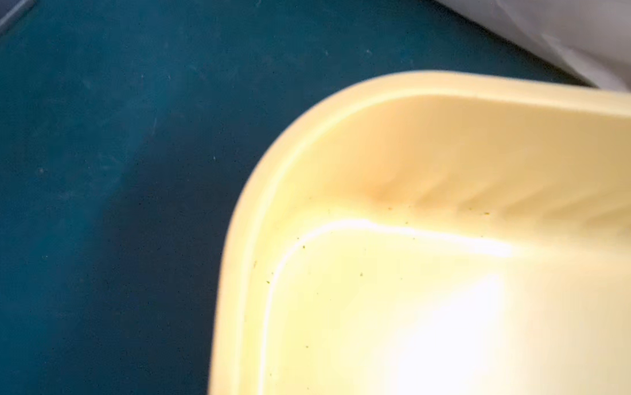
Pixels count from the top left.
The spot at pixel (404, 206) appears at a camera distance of 15.1 cm.
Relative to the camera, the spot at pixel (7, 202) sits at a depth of 13.8 cm.
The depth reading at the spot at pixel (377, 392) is 14.0 cm.
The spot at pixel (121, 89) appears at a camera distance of 15.6 cm.
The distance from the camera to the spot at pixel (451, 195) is 14.6 cm.
